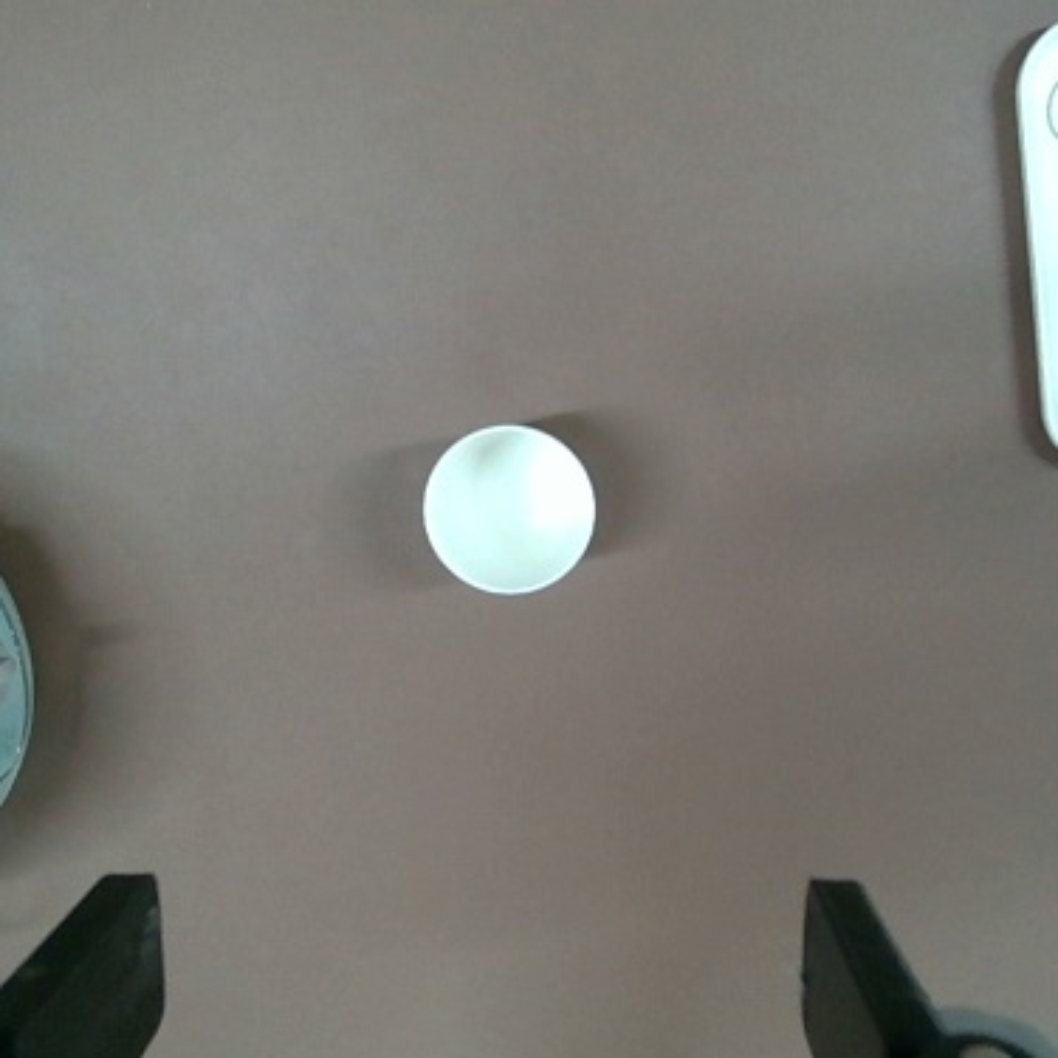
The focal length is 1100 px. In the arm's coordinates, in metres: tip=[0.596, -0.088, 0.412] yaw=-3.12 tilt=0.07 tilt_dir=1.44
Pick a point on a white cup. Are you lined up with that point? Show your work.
White cup: at (506, 500)
Spot straight below the gripper: (536, 545)
Offset right in the image ≈ -0.013 m
Offset up in the image ≈ 0.019 m
Image right, in the arm's axes = (cos(yaw), sin(yaw)) = (cos(-3.12), sin(-3.12)) = (-1.000, -0.022)
Image up, in the arm's axes = (-sin(yaw), cos(yaw)) = (0.022, -1.000)
Move = offset right * image right + offset up * image up = -0.013 * (-1.000, -0.022) + 0.019 * (0.022, -1.000) = (0.013, -0.019) m
Goal = tip + move = (0.596, -0.088) + (0.013, -0.019) = (0.609, -0.107) m
Distance to move = sqrt(0.013^2 + (-0.019)^2) = 0.023 m
Lined up (within 0.02 m)? 0.023 >= 0.02, so no
